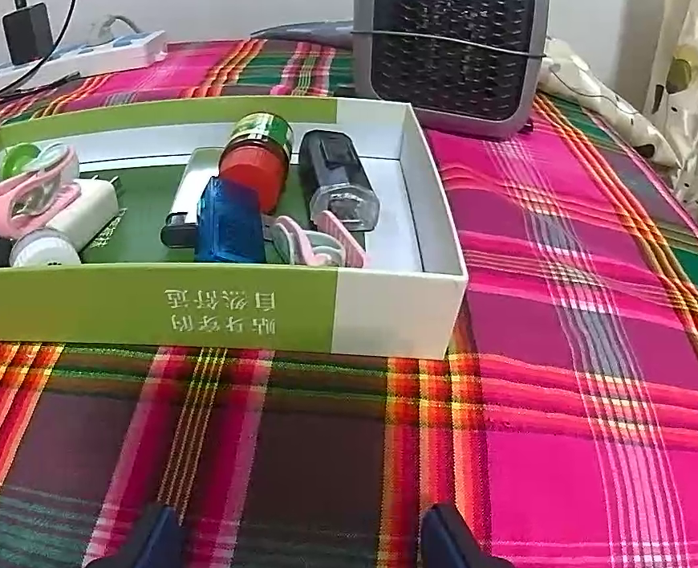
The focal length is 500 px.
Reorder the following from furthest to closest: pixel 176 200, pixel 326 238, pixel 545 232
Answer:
1. pixel 545 232
2. pixel 176 200
3. pixel 326 238

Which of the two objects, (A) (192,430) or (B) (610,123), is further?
(B) (610,123)

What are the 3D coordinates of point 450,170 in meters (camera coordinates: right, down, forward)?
(0.054, -0.062, 0.258)

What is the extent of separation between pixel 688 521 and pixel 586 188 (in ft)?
0.693

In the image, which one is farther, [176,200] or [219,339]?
[176,200]

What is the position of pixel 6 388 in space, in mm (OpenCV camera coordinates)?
(-116, 30, 136)

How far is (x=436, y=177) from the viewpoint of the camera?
18.3 centimetres

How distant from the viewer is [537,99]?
0.425 metres

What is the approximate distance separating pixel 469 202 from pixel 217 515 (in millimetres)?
184

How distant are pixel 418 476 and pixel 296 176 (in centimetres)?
16.0

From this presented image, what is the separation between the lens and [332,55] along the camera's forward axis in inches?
17.95

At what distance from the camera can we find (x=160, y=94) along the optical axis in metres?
0.330

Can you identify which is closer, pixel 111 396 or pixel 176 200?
pixel 111 396

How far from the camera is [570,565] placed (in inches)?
4.22

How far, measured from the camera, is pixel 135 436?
0.128m

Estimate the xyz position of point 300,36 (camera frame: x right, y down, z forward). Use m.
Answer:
(-0.045, -0.274, 0.491)

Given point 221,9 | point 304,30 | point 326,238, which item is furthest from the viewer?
point 221,9

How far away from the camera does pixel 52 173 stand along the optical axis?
169mm

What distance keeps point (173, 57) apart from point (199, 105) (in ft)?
0.902

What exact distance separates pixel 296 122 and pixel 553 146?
0.188 metres

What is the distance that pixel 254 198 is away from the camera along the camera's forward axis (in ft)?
0.627

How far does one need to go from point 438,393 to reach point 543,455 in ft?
0.125

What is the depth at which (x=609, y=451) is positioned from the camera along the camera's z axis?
13.6 centimetres
